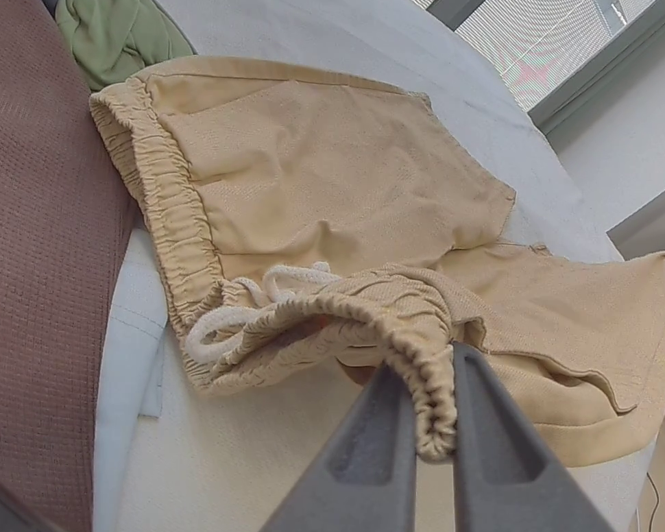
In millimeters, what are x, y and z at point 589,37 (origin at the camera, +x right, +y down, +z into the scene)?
(1366, -1196, 1300)

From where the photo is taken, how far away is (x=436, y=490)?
208 millimetres

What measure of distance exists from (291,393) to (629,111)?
2198mm

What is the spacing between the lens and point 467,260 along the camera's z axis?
34.6 centimetres

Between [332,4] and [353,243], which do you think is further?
[332,4]

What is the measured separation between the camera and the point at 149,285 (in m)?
0.171

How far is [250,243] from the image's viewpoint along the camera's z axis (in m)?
0.198

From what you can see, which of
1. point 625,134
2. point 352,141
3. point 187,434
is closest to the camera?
point 187,434

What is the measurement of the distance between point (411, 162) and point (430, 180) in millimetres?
31

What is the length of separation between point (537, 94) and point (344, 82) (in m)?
1.879

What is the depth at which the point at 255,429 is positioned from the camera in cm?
17.5

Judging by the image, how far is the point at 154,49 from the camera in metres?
0.197

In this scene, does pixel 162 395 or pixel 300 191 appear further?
pixel 300 191

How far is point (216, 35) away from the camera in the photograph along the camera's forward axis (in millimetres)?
284

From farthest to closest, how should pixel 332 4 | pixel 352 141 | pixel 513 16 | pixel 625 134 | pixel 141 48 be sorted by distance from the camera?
pixel 625 134, pixel 513 16, pixel 332 4, pixel 352 141, pixel 141 48

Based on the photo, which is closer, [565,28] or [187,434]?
[187,434]

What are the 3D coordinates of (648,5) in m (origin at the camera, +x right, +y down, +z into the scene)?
(1.671, -1.332, 1.041)

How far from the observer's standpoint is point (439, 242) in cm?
29.2

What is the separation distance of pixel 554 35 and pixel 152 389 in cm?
202.5

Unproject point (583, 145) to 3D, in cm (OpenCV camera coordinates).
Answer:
(143.9, -64.1, 162.4)

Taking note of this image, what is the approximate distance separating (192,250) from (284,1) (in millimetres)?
403

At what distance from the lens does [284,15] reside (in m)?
0.378

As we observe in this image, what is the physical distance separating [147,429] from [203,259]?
84 mm
